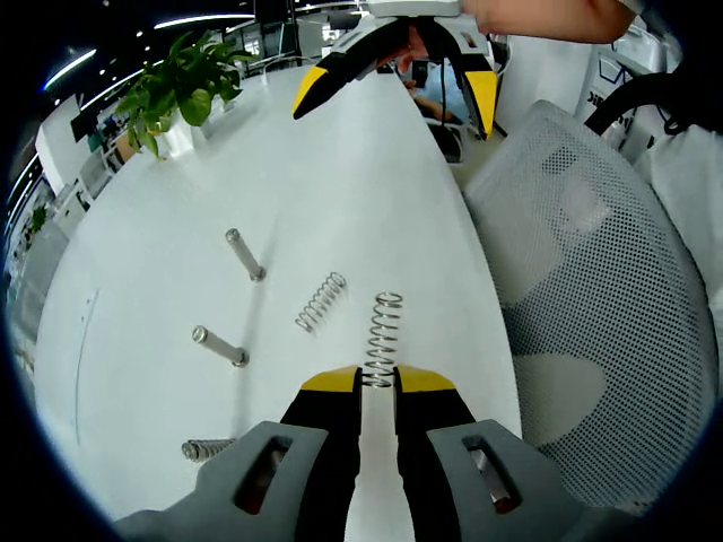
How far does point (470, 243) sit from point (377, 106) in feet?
1.430

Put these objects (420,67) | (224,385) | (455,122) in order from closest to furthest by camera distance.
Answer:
(224,385) < (455,122) < (420,67)

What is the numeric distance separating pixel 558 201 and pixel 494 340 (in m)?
0.144

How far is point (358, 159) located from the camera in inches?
12.70

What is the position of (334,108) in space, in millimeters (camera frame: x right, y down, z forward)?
(-86, -366, 470)

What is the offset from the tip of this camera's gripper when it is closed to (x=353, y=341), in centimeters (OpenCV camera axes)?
(-1.8, 0.0, 6.1)

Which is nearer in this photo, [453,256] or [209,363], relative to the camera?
[209,363]

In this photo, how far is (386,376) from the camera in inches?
4.61

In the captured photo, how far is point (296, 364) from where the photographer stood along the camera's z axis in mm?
165

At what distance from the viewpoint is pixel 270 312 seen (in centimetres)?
18.9

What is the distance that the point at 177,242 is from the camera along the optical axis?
238mm

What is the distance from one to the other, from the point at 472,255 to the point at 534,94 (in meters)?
2.631

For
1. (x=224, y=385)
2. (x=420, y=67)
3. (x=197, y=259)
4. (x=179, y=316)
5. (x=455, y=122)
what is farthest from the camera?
(x=420, y=67)

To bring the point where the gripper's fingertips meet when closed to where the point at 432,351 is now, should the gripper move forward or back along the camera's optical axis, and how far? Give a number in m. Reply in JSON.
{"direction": "forward", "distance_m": 0.056}

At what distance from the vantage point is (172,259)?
223mm

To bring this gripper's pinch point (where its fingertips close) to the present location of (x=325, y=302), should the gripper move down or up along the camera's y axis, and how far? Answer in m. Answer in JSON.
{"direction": "up", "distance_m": 0.028}

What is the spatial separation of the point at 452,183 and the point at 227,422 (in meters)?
0.357

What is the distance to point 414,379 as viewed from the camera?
0.092 metres

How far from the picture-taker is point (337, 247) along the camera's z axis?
0.750 ft

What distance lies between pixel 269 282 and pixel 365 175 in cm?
18.3

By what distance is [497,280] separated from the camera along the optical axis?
0.237 m

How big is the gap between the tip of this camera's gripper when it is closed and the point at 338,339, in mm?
68

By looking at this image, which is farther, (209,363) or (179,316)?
(179,316)

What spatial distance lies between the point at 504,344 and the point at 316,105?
0.824 ft

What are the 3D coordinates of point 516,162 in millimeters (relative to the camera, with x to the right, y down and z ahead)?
(154, -110, 203)

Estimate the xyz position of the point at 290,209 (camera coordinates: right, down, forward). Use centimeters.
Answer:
(-9.4, -6.5, 26.2)
